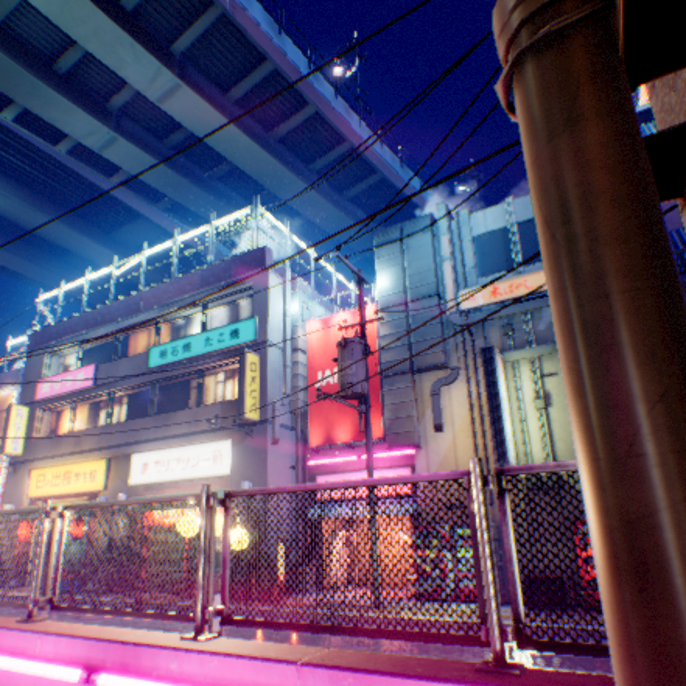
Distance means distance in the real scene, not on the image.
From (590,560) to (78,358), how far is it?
75.6 feet

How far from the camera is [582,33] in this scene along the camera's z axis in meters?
1.03

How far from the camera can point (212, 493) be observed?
466 cm

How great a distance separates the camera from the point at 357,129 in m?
32.3

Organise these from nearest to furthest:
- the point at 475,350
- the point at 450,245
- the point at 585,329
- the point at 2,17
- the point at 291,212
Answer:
the point at 585,329 < the point at 475,350 < the point at 450,245 < the point at 2,17 < the point at 291,212

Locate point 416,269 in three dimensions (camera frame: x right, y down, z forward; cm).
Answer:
(252, -247, 1782)

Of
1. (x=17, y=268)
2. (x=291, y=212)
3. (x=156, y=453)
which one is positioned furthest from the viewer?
(x=17, y=268)

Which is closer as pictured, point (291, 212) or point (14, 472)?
point (14, 472)

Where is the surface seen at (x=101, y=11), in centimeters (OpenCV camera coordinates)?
(-1018, -1379, 2169)

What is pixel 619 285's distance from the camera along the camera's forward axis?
0.84m

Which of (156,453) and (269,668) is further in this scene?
(156,453)

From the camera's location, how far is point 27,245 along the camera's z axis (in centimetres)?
4101

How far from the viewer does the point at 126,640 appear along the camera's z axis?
4.01 metres

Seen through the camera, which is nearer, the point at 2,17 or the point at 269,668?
the point at 269,668

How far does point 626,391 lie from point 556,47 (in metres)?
0.69

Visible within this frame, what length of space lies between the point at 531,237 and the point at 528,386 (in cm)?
499

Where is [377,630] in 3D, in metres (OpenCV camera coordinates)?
(0.25, 2.14, 3.54)

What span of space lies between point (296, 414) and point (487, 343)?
727 centimetres

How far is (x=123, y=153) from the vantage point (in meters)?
29.0

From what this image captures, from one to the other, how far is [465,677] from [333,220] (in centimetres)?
3467

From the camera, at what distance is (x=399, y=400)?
16.5 metres

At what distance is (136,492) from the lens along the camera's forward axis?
772 inches

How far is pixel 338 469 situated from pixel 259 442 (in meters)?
3.11
